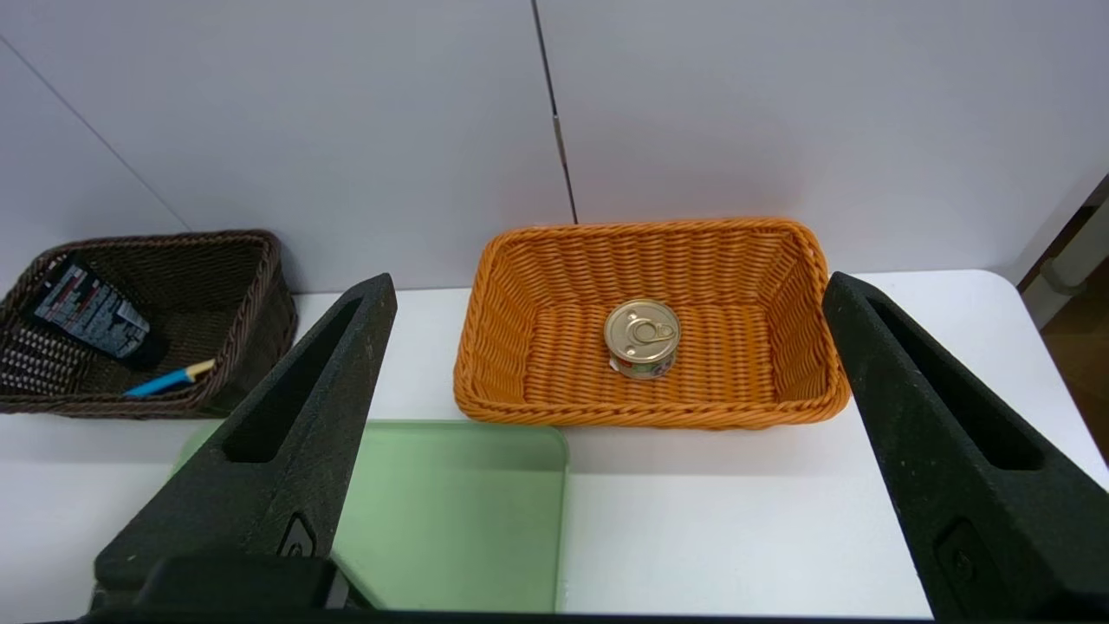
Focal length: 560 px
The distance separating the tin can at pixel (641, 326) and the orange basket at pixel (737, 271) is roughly 10.7 cm.
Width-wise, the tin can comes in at 6.4 cm.
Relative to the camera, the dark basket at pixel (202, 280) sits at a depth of 61.5 cm.
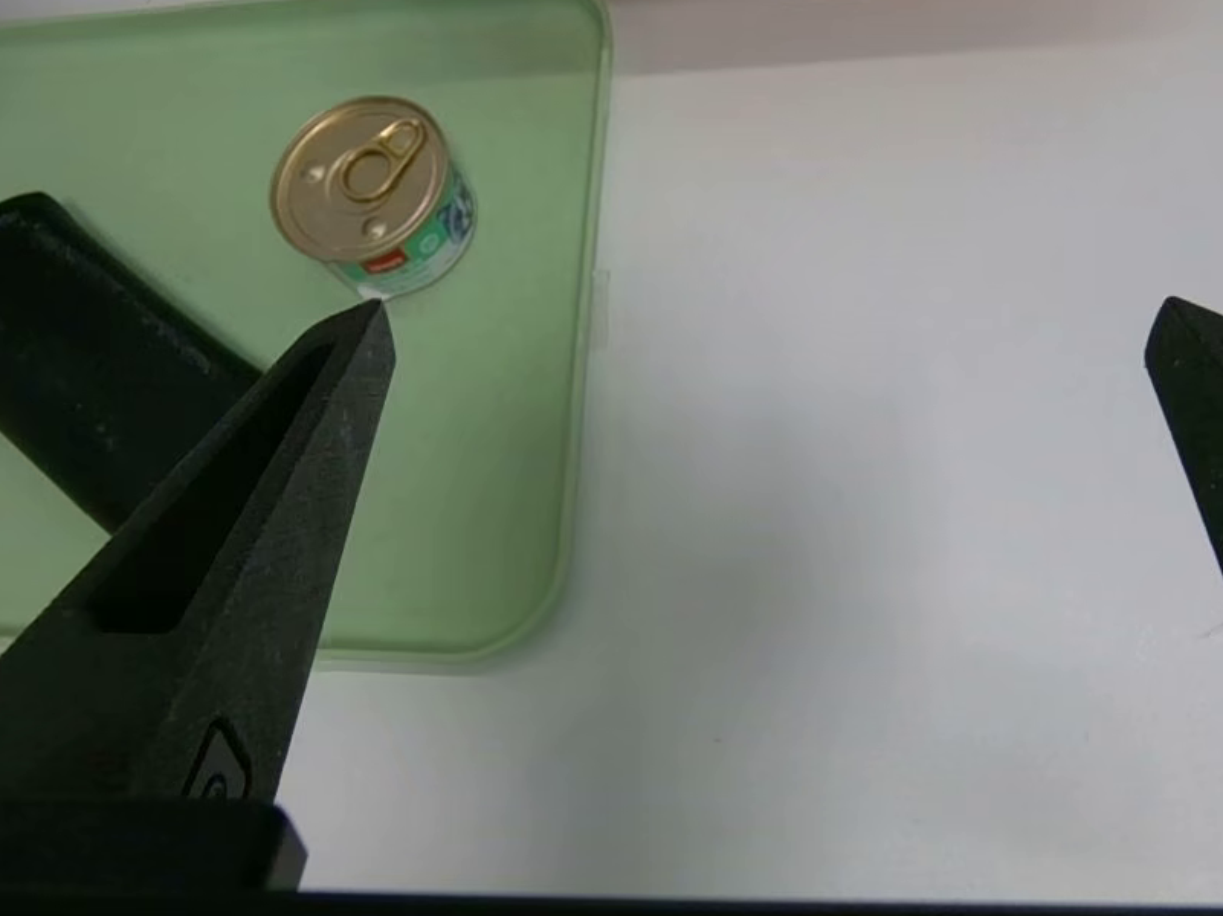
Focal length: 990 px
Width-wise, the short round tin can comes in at 6.3 cm.
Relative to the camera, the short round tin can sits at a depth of 34.5 cm.
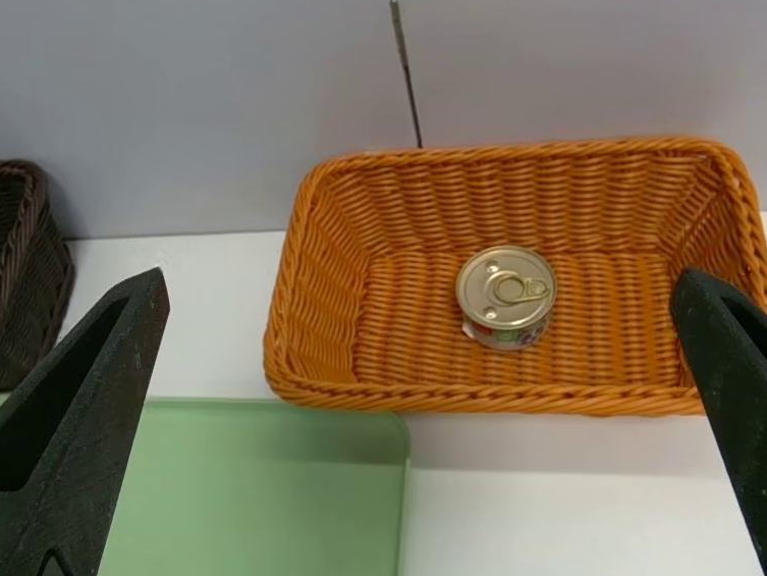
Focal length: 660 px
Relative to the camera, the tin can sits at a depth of 44.9 cm.
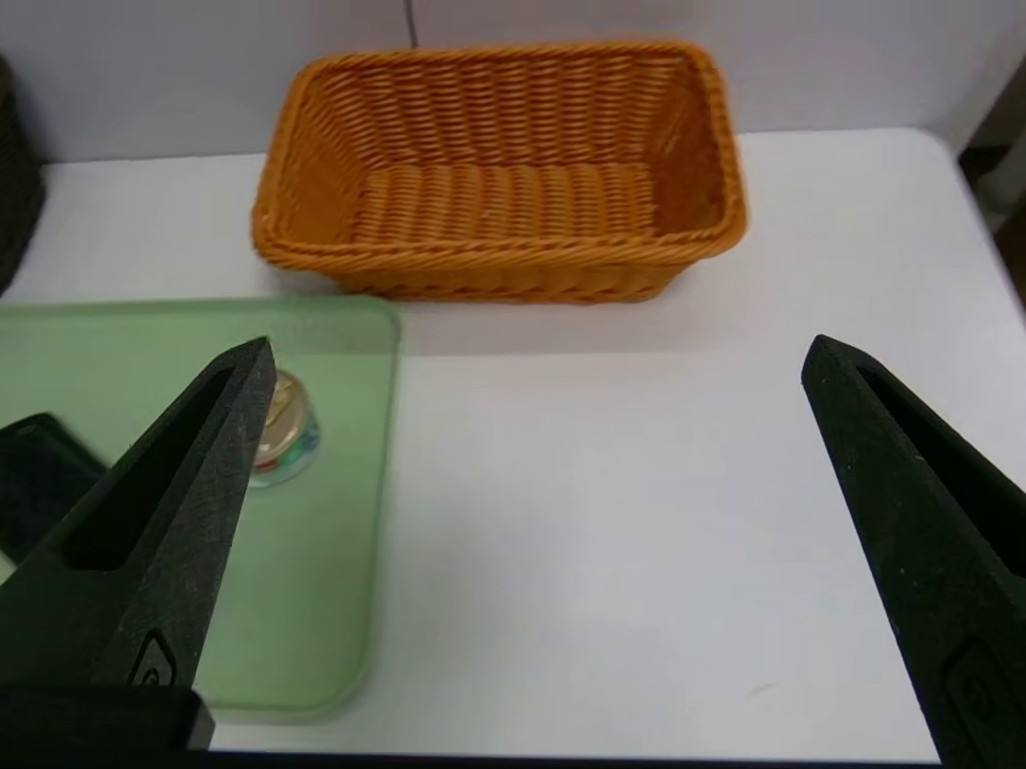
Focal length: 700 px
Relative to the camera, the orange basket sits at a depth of 53.5 cm.
